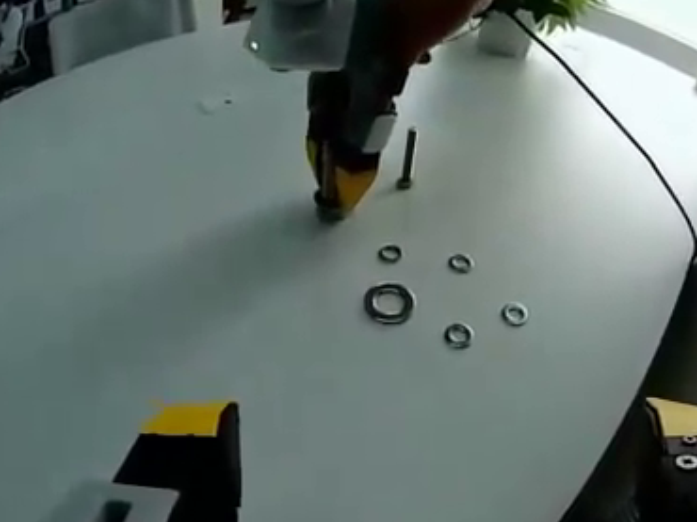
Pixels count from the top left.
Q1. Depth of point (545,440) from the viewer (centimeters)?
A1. Approx. 19.7 centimeters

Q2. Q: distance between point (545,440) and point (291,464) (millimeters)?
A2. Approx. 145 millimeters

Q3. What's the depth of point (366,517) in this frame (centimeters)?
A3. Approx. 17.3 centimeters

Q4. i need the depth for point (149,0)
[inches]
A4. Approx. 32.3 inches

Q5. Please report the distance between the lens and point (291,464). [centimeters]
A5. Approx. 19.4 centimeters

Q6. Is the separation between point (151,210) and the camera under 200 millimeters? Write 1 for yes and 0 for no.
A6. 0

